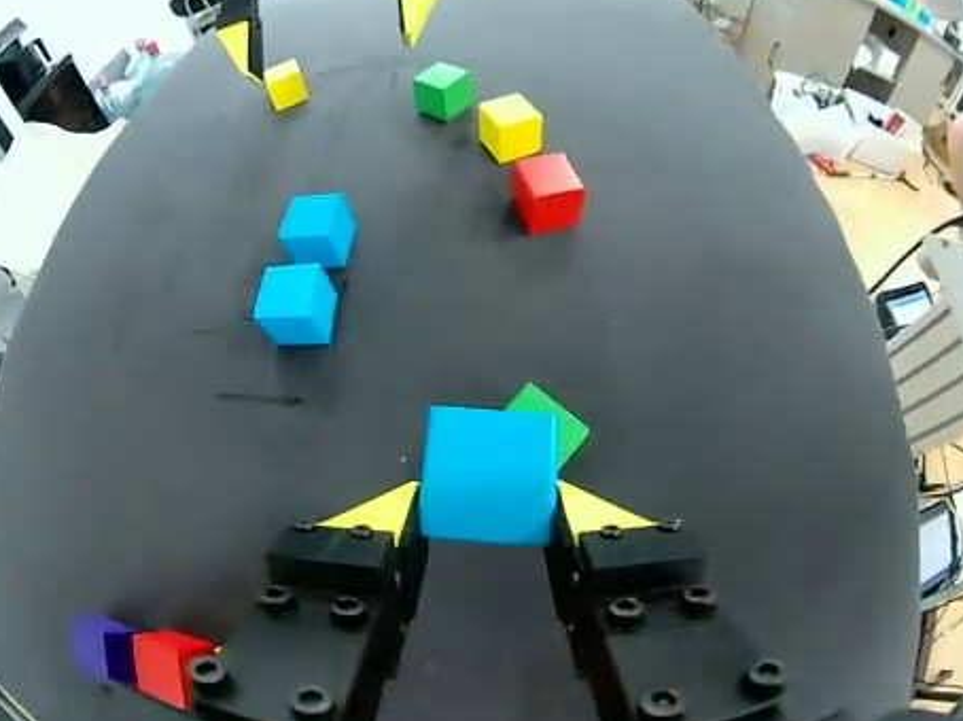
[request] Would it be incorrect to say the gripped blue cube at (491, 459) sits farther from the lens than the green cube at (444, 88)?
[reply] yes
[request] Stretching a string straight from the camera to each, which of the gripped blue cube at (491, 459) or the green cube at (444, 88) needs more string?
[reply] the green cube
